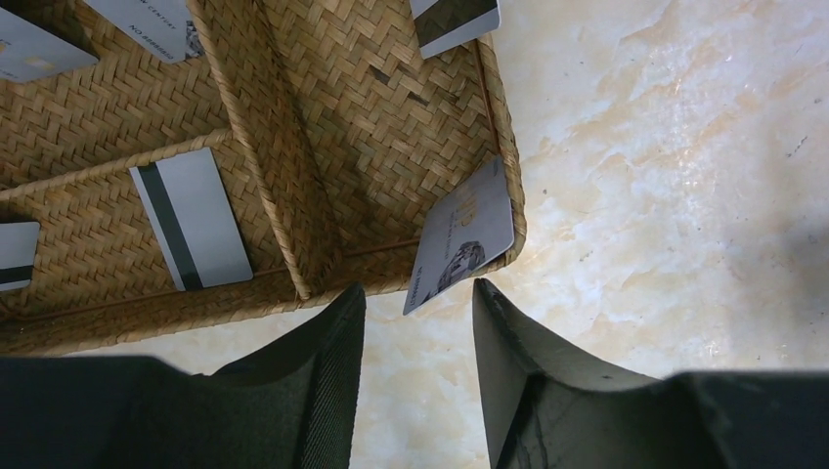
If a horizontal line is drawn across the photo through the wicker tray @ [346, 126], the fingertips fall below it.
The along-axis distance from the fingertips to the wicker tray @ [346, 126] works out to 10.4 cm.
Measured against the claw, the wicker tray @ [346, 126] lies left.
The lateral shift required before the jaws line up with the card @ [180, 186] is 13.8 cm to the left.
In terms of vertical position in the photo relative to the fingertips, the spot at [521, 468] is further down.
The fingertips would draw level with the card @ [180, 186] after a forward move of 9.5 cm.
